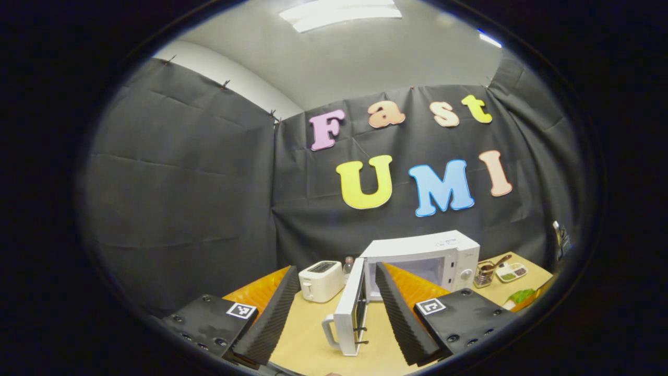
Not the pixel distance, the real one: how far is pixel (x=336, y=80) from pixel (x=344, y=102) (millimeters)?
1533 millimeters
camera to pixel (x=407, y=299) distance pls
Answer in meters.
0.078 meters
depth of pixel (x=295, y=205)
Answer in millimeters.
1104 millimeters
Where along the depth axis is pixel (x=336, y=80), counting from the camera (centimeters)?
217.6 centimeters
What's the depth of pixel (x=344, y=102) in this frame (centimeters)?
123.1 centimeters
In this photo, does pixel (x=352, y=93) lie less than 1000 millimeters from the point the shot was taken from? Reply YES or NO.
NO
